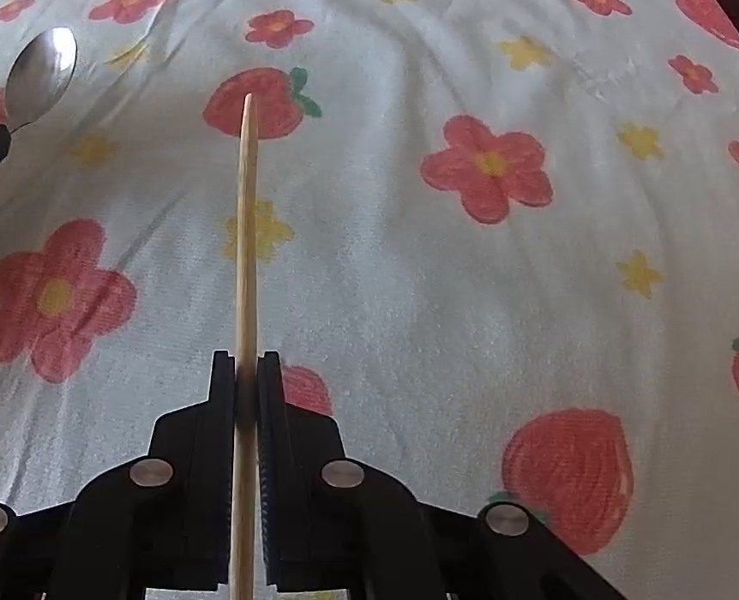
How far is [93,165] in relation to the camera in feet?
0.68

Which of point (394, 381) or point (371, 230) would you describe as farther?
point (371, 230)

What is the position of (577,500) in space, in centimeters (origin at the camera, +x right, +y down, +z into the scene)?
(7.0, 6.4, 15.3)

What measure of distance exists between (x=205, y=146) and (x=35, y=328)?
0.10 meters

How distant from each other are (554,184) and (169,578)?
0.20 metres

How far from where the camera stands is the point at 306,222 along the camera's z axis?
195mm

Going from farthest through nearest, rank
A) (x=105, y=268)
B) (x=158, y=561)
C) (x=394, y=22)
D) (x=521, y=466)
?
1. (x=394, y=22)
2. (x=105, y=268)
3. (x=521, y=466)
4. (x=158, y=561)

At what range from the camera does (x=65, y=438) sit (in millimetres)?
153

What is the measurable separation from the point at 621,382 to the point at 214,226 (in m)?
0.16

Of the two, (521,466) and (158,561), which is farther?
(521,466)

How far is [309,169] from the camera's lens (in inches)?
8.15

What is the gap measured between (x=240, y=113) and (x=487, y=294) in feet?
0.44

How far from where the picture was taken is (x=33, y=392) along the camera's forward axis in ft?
0.52

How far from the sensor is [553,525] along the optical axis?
15.0cm

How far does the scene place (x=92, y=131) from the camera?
0.707ft

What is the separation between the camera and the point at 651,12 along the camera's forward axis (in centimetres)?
28.1

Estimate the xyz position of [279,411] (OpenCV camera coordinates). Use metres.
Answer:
(-0.017, 0.022, 0.101)
